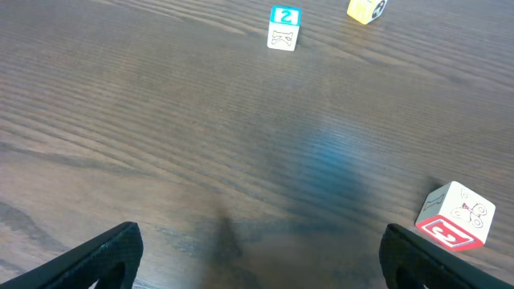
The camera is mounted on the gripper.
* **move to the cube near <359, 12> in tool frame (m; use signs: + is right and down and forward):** [0.12, -0.08, 0.27]
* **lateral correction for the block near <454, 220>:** right
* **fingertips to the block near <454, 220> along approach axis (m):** 0.05
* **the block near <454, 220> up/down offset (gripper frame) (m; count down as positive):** 0.04
